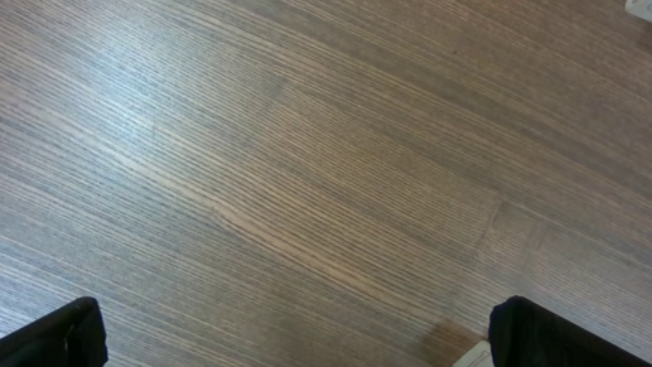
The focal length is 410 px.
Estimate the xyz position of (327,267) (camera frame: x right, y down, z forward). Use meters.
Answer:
(0.001, 0.053, 0.259)

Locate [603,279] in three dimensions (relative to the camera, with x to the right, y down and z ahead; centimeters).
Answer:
(18.8, 6.5, 28.7)

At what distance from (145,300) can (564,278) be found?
27.2 cm

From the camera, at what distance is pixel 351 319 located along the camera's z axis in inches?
10.21

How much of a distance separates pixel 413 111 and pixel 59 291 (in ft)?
0.805

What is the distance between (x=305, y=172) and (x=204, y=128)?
69mm

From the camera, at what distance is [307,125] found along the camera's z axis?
0.262 m

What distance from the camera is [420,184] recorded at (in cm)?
27.1

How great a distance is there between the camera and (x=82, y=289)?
23.6 cm

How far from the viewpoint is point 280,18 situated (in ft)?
0.866

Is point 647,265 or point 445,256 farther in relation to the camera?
point 647,265

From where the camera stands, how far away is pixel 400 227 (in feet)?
0.878

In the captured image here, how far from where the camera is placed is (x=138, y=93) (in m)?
0.247

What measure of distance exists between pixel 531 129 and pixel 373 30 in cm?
12.7

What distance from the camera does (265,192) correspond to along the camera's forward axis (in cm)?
25.6

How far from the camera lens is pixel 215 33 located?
25.7 centimetres

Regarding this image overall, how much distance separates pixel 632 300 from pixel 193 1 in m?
0.355

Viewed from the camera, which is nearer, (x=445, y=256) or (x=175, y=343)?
(x=175, y=343)

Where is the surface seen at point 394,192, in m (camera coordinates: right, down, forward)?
(0.044, 0.006, 0.268)

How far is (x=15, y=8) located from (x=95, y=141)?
3.84 inches
